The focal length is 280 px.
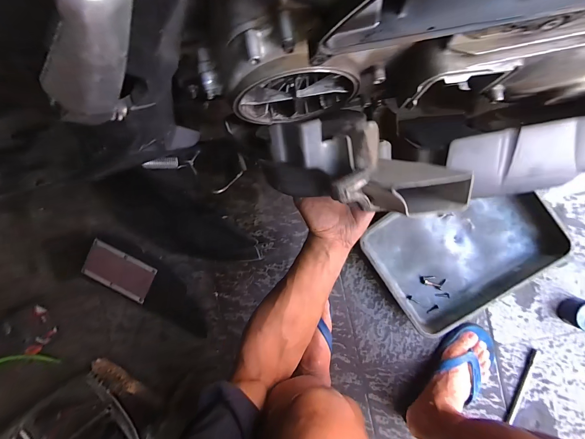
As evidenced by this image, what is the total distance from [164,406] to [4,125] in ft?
2.064

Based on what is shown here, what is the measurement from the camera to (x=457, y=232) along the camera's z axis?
2.013 feet

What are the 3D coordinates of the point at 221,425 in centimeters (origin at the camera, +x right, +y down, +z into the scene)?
(-7.2, 20.9, 28.1)

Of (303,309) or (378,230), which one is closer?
(303,309)

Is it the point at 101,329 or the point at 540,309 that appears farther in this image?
the point at 101,329

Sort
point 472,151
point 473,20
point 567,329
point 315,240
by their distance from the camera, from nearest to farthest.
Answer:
1. point 473,20
2. point 472,151
3. point 315,240
4. point 567,329

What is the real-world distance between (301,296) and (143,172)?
43.1cm

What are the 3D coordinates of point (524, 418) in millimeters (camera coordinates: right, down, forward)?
(506, 434, 604)

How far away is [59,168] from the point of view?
1.141 ft

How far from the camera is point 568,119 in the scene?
262mm

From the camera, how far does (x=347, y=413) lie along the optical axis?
26.1 cm

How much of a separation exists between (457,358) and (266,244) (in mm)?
478

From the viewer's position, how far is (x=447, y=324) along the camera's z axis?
0.599m

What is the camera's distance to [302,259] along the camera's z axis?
1.299 feet

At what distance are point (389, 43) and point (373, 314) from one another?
0.566 m

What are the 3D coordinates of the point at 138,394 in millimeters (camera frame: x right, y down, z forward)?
(-366, 417, 660)

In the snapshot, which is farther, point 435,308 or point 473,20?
point 435,308

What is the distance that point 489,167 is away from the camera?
0.932ft

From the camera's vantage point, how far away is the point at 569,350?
23.74 inches

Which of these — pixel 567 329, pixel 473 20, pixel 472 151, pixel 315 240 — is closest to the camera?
pixel 473 20

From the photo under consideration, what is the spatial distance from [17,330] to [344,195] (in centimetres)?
80.6

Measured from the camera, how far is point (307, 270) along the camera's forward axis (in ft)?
1.276

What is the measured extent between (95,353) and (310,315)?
614 millimetres
